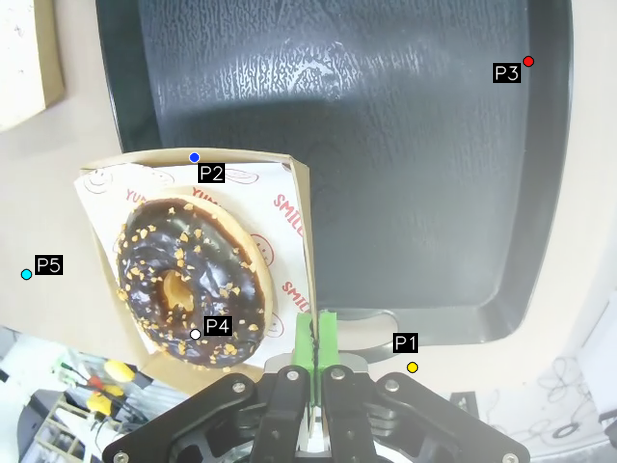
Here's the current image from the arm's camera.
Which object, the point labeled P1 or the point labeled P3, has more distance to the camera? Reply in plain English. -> Looks like the point labeled P1.
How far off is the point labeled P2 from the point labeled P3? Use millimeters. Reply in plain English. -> Around 197 mm, point to point.
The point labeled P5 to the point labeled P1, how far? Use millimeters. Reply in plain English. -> I'd say 476 mm.
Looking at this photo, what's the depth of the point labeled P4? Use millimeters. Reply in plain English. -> That's 141 mm.
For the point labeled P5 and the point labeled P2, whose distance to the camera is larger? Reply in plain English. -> The point labeled P5 is further away.
